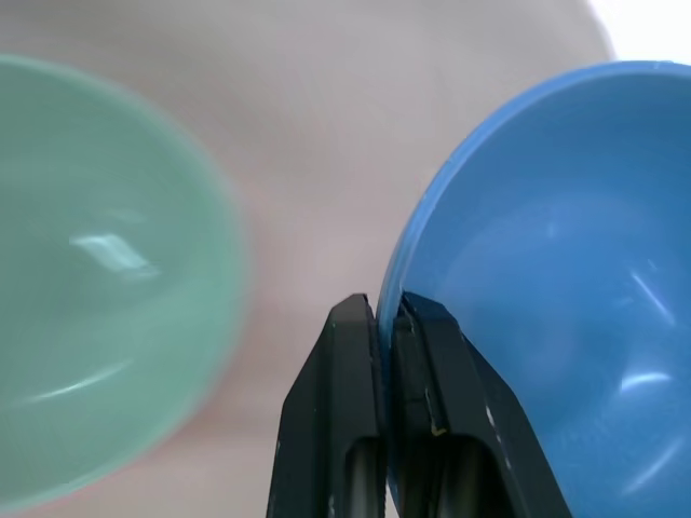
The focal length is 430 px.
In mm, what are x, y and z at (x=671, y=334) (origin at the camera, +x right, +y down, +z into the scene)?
(103, 23, 131)

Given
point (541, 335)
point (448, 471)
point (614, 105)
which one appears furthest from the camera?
point (541, 335)

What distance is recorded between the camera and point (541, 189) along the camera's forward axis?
114 mm

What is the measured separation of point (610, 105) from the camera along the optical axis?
91mm

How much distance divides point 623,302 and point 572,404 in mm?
34

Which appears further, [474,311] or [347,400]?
[474,311]

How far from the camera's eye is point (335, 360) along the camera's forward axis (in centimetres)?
6.9

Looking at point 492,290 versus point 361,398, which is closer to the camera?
point 361,398

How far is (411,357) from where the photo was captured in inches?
2.77

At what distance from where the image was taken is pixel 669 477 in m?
0.128

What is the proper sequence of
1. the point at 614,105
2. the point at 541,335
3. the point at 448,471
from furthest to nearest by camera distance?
the point at 541,335
the point at 614,105
the point at 448,471

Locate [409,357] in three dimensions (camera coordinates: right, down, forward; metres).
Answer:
(0.012, 0.016, 0.070)

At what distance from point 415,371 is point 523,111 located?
0.172ft

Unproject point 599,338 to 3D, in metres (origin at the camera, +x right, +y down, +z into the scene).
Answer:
(0.079, 0.024, 0.128)

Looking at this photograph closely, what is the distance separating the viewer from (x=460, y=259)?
114 mm

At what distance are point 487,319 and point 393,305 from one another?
0.163 feet

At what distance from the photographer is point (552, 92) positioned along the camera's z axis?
0.080 metres

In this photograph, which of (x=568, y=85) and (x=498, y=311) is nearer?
(x=568, y=85)

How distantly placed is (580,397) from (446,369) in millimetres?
88

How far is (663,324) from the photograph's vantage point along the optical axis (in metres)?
0.130

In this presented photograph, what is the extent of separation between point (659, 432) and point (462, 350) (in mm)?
107

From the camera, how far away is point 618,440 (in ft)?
0.425

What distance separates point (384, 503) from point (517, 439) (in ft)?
0.071
